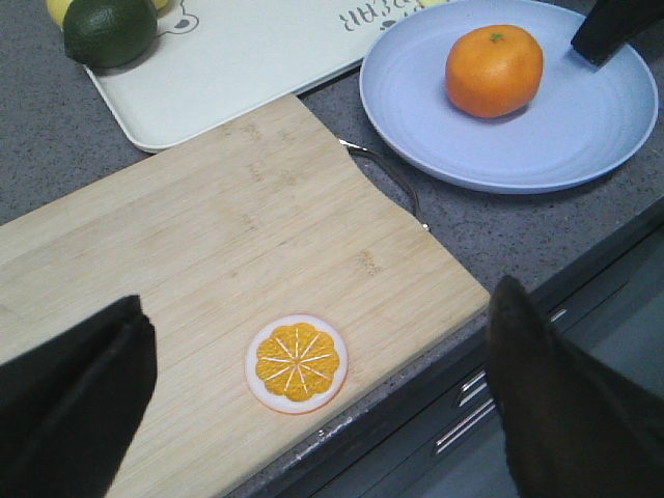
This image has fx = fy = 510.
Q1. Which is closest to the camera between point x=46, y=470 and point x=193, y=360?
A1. point x=46, y=470

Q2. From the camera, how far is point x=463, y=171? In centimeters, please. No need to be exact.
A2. around 39 cm

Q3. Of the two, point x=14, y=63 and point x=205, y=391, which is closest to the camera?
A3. point x=205, y=391

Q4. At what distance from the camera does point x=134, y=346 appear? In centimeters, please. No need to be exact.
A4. around 9 cm

